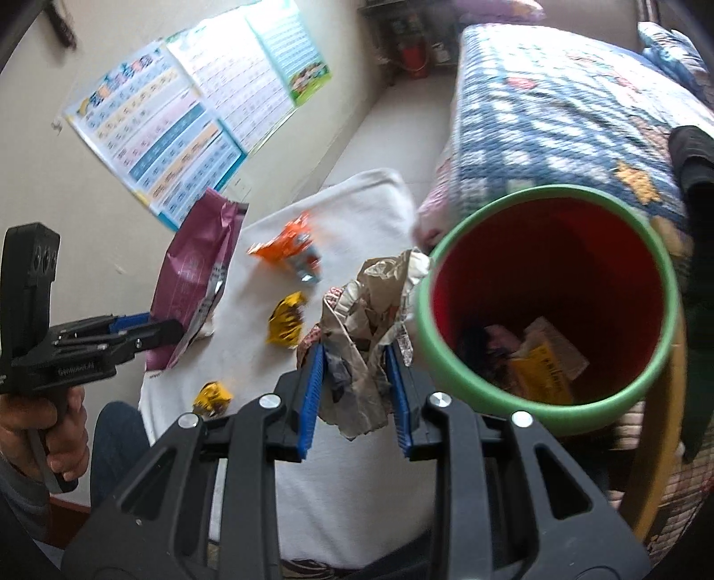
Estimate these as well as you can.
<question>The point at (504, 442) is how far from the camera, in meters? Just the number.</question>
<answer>0.063</answer>
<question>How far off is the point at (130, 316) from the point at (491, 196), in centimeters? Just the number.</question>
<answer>38.7</answer>
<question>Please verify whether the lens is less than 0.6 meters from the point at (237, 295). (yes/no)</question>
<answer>Yes</answer>
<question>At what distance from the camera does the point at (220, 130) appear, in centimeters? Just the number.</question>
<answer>75.9</answer>
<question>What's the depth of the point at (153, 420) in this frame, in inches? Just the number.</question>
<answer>13.2</answer>
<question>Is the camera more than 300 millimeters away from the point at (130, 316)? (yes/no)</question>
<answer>No</answer>
